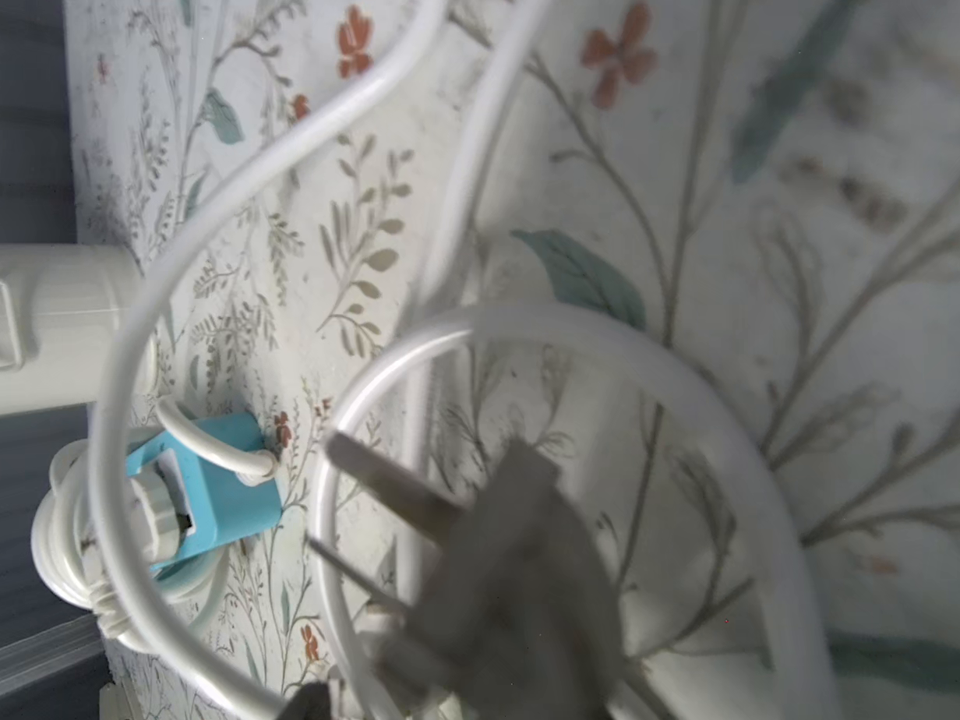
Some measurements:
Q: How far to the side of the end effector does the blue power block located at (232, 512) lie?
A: 8.8 cm left.
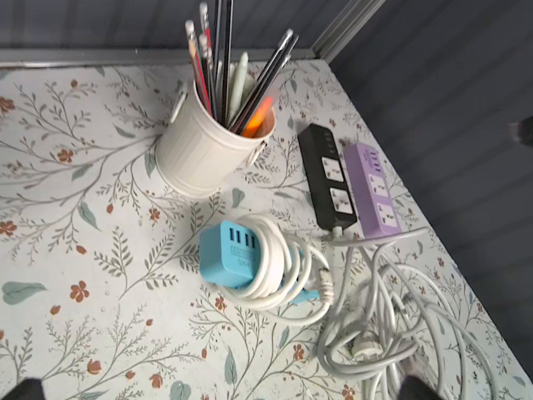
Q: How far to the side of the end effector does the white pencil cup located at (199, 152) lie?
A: 1.9 cm left.
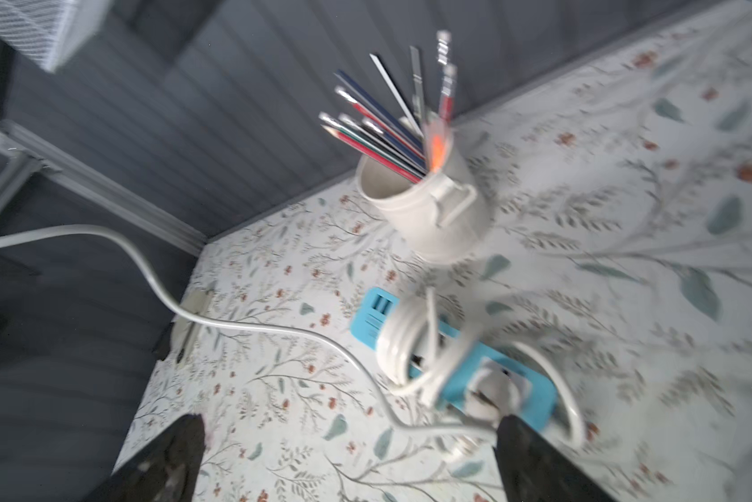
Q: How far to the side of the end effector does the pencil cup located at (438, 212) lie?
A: 7.1 cm right.
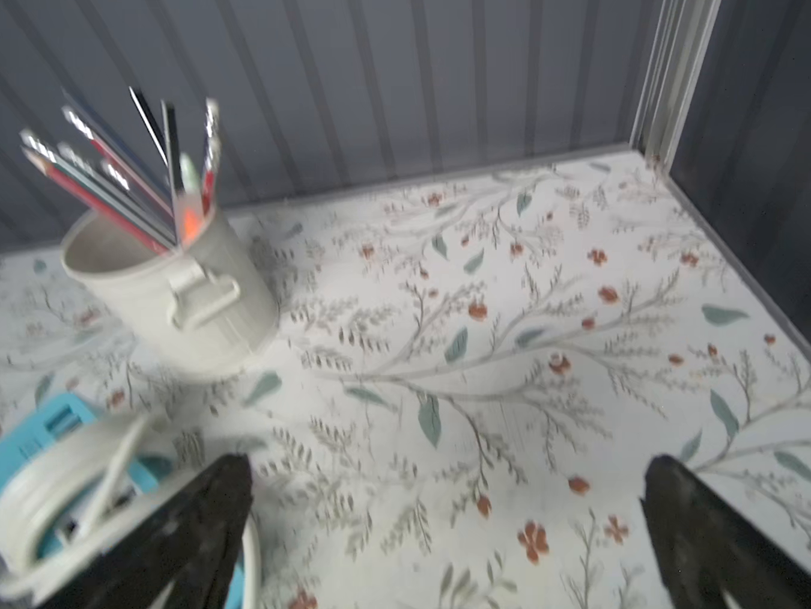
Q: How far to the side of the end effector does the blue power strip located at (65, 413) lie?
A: 22.2 cm left.
